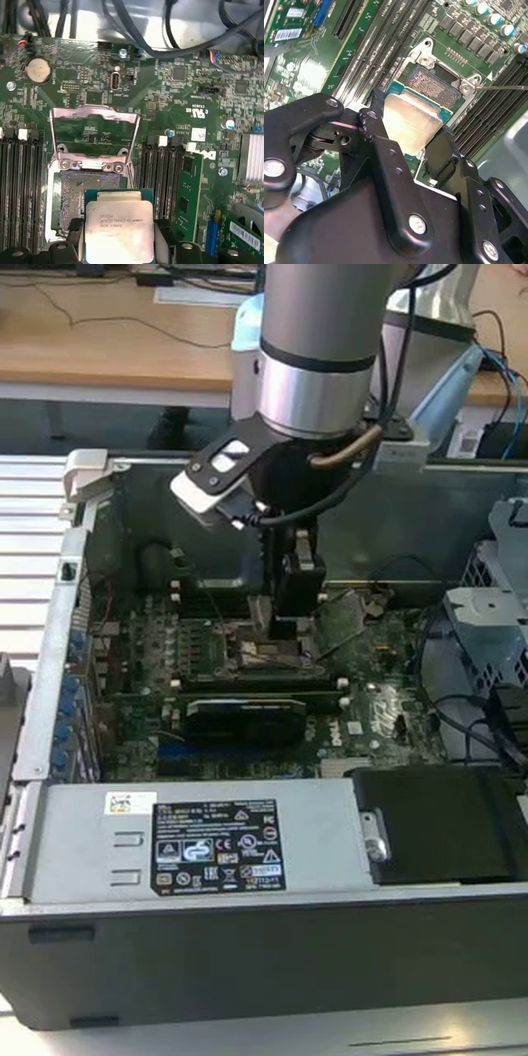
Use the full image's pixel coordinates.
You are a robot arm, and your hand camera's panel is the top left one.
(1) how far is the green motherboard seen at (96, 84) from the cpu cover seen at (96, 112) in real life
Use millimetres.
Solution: I get 25 millimetres.
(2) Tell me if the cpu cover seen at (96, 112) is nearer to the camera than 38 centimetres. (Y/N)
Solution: Y
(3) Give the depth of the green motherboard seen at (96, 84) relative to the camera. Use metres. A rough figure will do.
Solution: The camera is 0.21 metres from the green motherboard seen at (96, 84).
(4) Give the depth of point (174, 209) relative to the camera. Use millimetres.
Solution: The camera is 219 millimetres from point (174, 209).
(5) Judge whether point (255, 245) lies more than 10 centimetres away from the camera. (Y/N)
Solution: Y
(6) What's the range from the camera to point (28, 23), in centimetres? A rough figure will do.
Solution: The depth is 21 centimetres.
